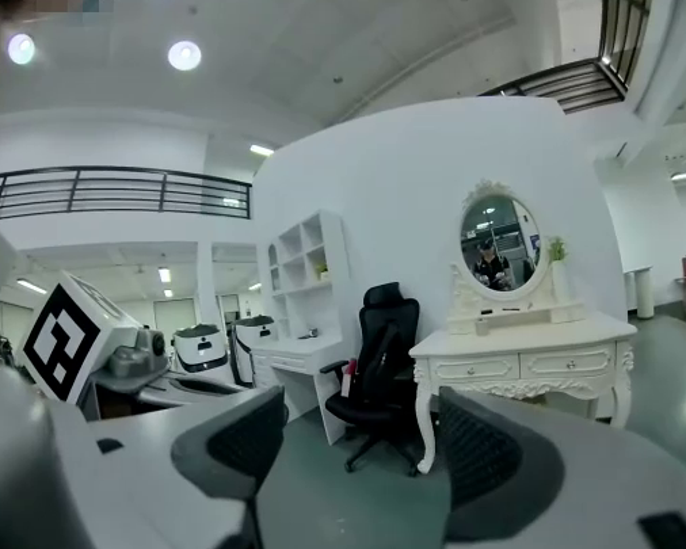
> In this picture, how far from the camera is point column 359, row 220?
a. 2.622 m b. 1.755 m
b
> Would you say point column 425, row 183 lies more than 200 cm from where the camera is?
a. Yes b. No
b
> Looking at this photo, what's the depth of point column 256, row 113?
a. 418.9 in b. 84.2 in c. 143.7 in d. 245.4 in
c
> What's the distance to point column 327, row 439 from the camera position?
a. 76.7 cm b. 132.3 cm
b
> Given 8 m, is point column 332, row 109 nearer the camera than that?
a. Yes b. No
a
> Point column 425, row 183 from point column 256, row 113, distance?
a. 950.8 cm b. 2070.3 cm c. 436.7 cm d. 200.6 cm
c
